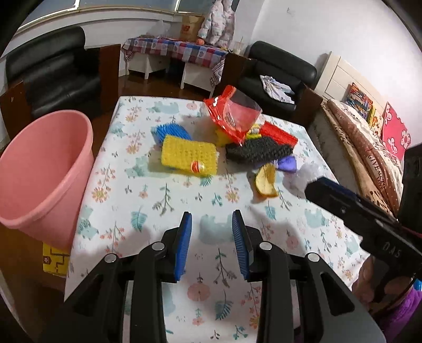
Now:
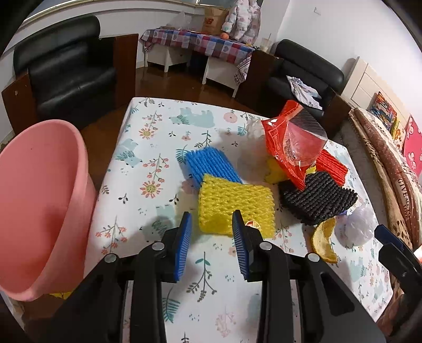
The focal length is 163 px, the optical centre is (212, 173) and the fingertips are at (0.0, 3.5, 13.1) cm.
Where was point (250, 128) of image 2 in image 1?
[203, 110]
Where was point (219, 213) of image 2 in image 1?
[174, 154]
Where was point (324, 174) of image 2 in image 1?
[265, 137]
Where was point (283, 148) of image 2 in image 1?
[224, 118]
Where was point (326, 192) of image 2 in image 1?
[264, 147]
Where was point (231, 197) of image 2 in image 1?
[183, 147]
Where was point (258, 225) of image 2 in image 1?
[203, 164]
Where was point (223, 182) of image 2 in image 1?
[178, 139]
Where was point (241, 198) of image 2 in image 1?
[191, 148]
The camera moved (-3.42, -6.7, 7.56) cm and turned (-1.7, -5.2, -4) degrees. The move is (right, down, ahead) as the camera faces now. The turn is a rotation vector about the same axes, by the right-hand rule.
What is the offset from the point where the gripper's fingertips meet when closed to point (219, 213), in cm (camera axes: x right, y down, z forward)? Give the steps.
Same point in image 1: (174, 154)
Lens distortion: small
Without the rotation = (174, 154) rotated by (1.7, 5.2, 4) degrees = (191, 147)
Parallax in y = 147 - 213 = -66 px
Pixels from centre = 147 - 173 = -26 px
Depth = (focal length · move down - pixels from centre · move ahead) / parallax = (163 · (-6.7) - (-26) · 7.56) / (-66) = (-1092.1 - (-196.56)) / (-66) = -895.54 / (-66) = 13.6 cm
Right of the camera = (x - centre x) · depth / focal length = (219 - 212) · 13.6 / 163 = 0.6 cm
Down from the camera = (y - centre y) · depth / focal length = (213 - 173) · 13.6 / 163 = 3.3 cm
Offset = (right, down, depth) - fingertips = (0.6, 3.3, 13.6) - (0.0, 3.5, 13.1) = (0.6, -0.2, 0.5) cm
Between the fingers? yes
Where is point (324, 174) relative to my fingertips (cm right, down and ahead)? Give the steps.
Same point in image 1: (265, 137)
Lens distortion: too large to triangulate
Depth ≈ 19.3 cm
Right of the camera ≈ 16.0 cm
Down from the camera ≈ 0.1 cm
Offset = (right, down, depth) - fingertips = (16.0, 0.1, 19.3) - (0.0, 3.5, 13.1) = (16.0, -3.4, 6.2) cm
Between the fingers? no
